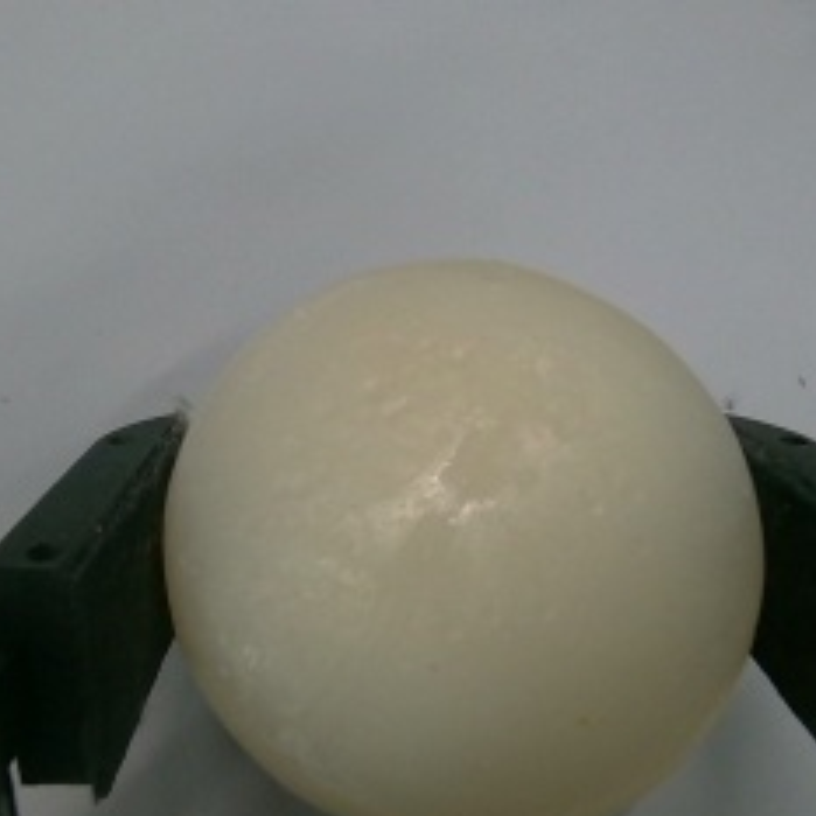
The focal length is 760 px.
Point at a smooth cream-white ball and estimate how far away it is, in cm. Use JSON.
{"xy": [464, 534], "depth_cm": 7.1}
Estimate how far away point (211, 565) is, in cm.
7.6
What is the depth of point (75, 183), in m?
0.14
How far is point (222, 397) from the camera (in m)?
0.09
